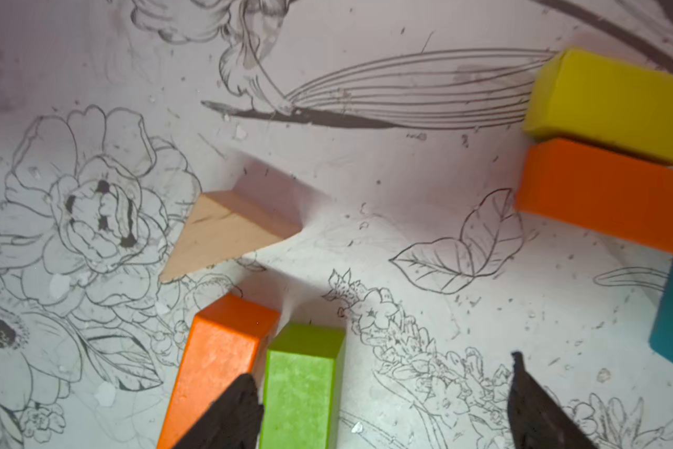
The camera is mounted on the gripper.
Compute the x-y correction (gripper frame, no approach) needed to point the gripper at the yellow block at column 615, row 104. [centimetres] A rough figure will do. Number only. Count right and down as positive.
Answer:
(9, -5)
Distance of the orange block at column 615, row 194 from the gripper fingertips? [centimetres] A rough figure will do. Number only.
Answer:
12
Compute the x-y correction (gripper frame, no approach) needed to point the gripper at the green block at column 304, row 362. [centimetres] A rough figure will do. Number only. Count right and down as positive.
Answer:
(-3, 4)
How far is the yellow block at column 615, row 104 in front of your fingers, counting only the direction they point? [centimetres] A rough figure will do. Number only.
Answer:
8
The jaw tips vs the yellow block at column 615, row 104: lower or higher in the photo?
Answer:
lower
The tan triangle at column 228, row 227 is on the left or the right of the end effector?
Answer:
left
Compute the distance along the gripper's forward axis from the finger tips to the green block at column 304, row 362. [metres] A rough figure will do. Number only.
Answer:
0.04
